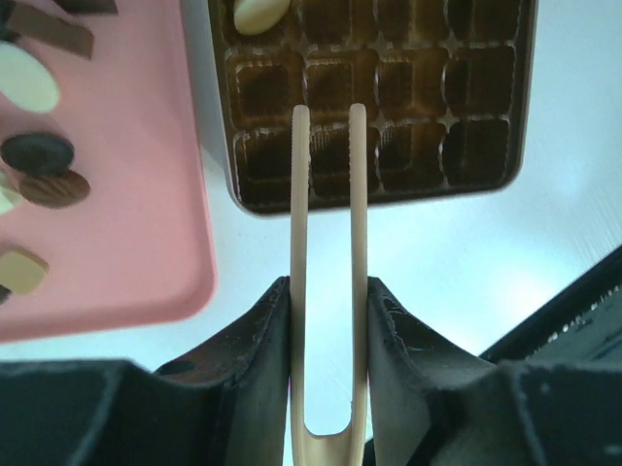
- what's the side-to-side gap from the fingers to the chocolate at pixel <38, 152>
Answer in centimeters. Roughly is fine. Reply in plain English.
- Laterally, the chocolate at pixel <38, 152> lies away from the gripper tips by 17 cm left.
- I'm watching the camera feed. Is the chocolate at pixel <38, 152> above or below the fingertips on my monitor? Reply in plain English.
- The chocolate at pixel <38, 152> appears above the fingertips in the picture.
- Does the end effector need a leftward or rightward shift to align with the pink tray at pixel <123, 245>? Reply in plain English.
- To line up with the pink tray, the gripper must shift left.
